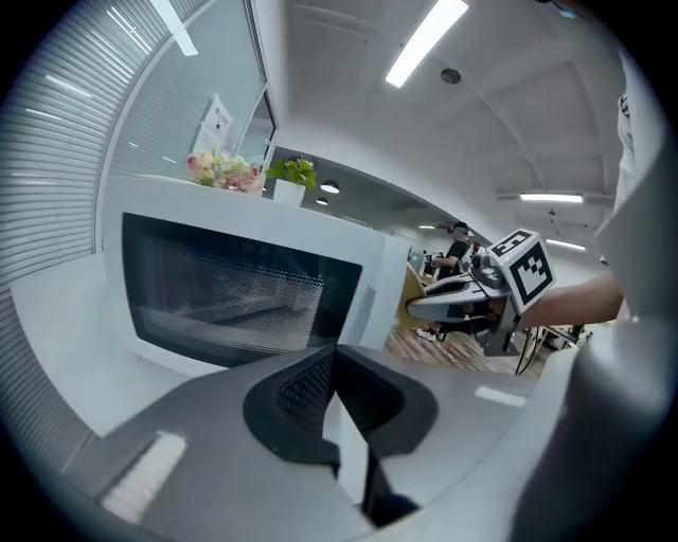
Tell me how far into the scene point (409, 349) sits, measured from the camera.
1.632 m
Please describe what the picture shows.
A wide-angle view from a gripper shows a white microwave with flowers and a potted plant on top, a second hand-held gripper device at its right side, and a person in the background of a bright indoor room.
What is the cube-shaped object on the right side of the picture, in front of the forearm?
It is a white block bearing black-and-white square marker patterns, attached to a hand-held device.
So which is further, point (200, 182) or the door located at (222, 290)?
point (200, 182)
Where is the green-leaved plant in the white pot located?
On top of the white appliance.
